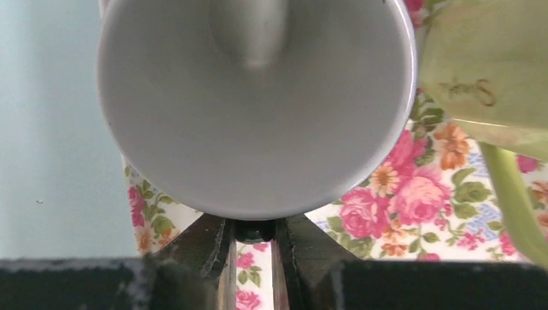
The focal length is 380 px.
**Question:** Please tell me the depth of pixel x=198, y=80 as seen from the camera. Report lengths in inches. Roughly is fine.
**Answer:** I'd say 5in.

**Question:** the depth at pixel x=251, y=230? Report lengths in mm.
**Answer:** It's about 110mm away.

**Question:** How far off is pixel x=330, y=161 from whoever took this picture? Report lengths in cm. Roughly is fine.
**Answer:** About 10cm.

